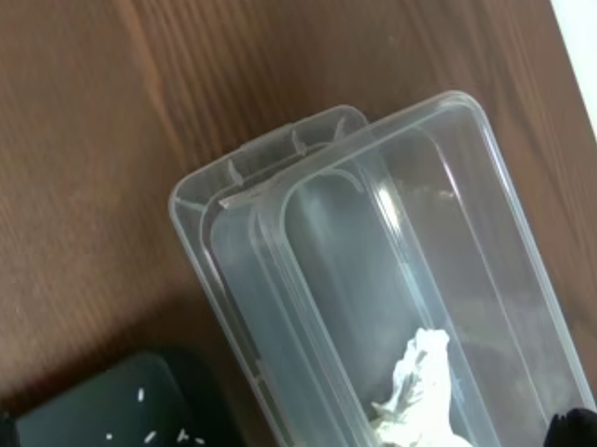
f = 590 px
Question: What distance is there between the spot at pixel (220, 370) and the spot at pixel (204, 260)?
[a] 13 centimeters
[b] 6 centimeters
Answer: b

Question: depth of the spot at pixel (435, 109)
[a] 28 centimeters
[b] 125 centimeters
[c] 267 centimeters
[d] 59 centimeters
Answer: a

Question: Tell me the distance from the viewpoint to the spot at pixel (146, 278).
[a] 44 centimeters
[b] 22 centimeters
[c] 31 centimeters
[d] 15 centimeters
Answer: c

Question: If I'm looking through this camera, how far away is the spot at pixel (204, 260)?
[a] 32 centimeters
[b] 55 centimeters
Answer: a

